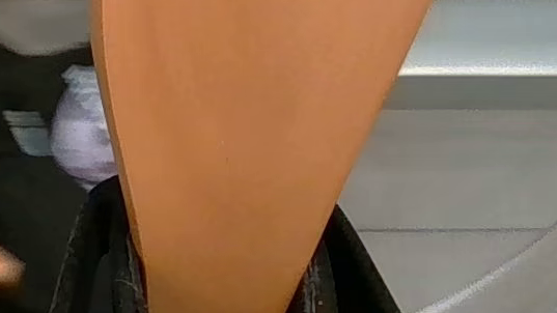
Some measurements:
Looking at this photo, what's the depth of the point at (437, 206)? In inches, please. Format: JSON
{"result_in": 40.6}

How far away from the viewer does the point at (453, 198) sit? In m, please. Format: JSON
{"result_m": 1.047}

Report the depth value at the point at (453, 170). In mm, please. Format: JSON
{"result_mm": 1077}

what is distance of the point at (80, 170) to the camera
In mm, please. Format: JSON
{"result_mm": 618}

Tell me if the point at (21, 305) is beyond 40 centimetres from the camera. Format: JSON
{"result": true}

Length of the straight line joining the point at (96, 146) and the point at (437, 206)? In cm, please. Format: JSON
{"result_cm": 57.0}

